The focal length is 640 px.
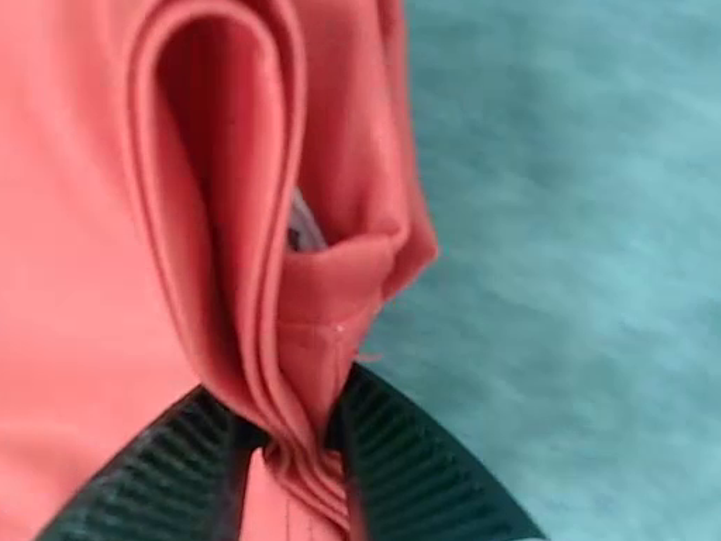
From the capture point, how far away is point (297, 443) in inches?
4.69

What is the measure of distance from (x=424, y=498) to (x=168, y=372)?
0.082 m

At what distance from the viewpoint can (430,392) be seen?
0.168m

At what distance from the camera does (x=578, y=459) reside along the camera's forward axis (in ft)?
0.576

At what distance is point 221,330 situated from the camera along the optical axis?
115 millimetres

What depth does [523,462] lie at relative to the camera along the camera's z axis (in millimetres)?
176

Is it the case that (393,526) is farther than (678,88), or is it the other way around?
(678,88)

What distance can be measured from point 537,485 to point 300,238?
106mm

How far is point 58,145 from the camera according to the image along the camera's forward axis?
5.24 inches

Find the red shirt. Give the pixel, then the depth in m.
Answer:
(68, 234), 0.144 m

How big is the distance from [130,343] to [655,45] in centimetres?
13.4

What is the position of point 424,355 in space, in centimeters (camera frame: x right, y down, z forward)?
(1.6, 2.2, 16.4)

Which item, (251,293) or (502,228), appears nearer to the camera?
(251,293)

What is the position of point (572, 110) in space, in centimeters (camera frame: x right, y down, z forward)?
(4.6, -3.5, 14.3)

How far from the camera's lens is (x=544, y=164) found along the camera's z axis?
0.481 feet

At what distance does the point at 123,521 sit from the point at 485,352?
10.3cm

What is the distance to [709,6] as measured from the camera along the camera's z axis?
0.136m
